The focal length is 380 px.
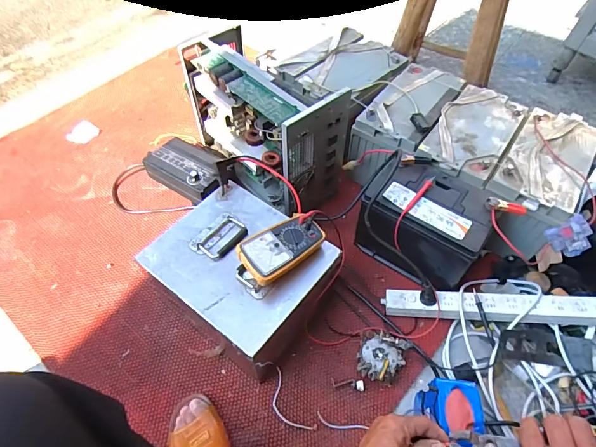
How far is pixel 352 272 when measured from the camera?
91.6 centimetres

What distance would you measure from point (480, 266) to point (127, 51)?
1639 mm

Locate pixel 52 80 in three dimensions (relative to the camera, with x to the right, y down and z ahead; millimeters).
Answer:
(-959, -558, 1496)

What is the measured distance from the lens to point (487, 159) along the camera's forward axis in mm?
845

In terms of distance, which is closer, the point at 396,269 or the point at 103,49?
the point at 396,269

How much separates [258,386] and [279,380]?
44mm

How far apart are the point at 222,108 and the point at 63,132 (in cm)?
60.3

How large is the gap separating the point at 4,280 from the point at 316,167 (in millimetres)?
764

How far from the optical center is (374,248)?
0.917 metres

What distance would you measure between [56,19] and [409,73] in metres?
1.621

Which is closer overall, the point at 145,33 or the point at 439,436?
the point at 439,436

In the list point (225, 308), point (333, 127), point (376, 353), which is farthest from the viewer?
point (333, 127)

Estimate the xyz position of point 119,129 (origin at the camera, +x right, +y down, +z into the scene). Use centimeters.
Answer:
(-55.8, -29.4, 119.2)

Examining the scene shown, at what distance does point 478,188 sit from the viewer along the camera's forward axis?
0.812 m

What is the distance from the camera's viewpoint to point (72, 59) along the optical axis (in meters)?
1.579

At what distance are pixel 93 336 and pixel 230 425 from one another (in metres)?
0.350

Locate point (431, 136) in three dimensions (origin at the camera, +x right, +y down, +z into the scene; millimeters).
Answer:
(311, -201, 887)

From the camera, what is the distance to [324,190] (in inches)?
38.33

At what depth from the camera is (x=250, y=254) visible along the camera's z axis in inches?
26.68

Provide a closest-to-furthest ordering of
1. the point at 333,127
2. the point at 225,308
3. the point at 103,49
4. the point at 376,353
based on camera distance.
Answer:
the point at 225,308 → the point at 376,353 → the point at 333,127 → the point at 103,49

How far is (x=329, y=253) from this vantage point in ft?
2.448

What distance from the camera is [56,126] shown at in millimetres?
1211
